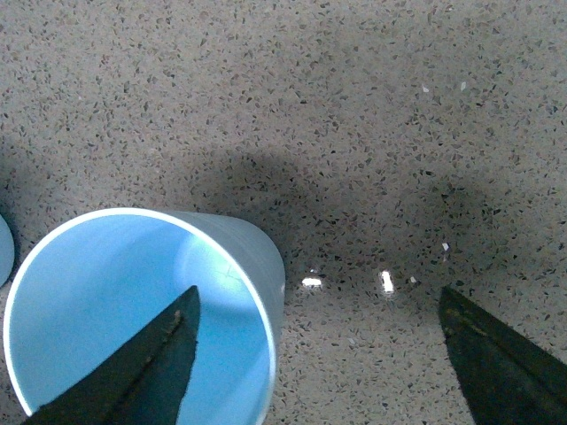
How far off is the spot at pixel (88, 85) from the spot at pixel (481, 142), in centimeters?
18.7 centimeters.
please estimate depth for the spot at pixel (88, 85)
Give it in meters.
0.175 meters.
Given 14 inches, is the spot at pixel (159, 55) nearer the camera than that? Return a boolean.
True
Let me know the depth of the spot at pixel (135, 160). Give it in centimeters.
17.4 centimeters.
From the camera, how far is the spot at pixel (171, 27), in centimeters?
16.6 centimeters.
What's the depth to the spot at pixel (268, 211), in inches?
6.5 inches.
